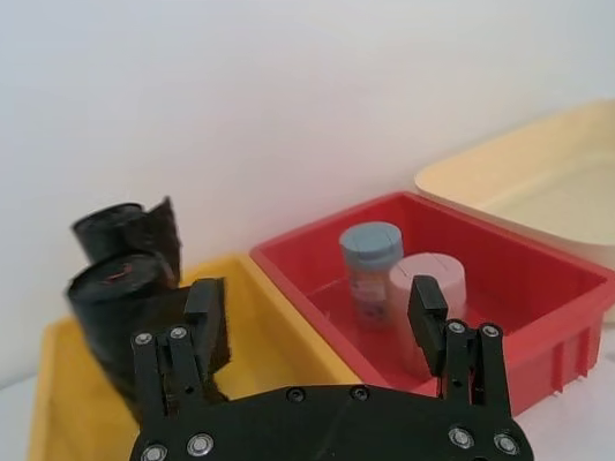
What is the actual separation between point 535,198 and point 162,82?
18.37 inches

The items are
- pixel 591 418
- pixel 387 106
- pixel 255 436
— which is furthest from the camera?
pixel 387 106

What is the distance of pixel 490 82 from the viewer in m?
0.612

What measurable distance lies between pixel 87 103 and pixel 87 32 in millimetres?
53

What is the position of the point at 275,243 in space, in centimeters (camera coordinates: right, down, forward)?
(-3.0, 1.3, 42.9)

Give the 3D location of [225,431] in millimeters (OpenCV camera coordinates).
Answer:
(-20, 49, 109)

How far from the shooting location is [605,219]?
50.9 cm

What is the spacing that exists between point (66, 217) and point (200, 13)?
20.9 centimetres

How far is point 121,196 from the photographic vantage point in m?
0.400

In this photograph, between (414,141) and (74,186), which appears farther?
(414,141)

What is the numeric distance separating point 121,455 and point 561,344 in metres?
0.299

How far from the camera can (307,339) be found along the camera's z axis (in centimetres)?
29.0

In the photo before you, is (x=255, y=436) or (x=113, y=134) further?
(x=113, y=134)

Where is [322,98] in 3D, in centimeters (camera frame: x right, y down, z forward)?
(1.6, -13.9, 48.4)

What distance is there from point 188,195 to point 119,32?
0.146m

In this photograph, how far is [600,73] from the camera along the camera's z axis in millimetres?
703

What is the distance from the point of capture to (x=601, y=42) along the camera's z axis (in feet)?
2.250

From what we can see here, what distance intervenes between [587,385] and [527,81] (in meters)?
0.472

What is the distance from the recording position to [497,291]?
377mm

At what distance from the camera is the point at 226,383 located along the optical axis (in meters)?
0.357

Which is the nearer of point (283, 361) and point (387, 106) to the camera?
point (283, 361)

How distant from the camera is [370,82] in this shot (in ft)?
1.679

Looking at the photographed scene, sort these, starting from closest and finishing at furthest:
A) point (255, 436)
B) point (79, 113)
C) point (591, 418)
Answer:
1. point (255, 436)
2. point (591, 418)
3. point (79, 113)
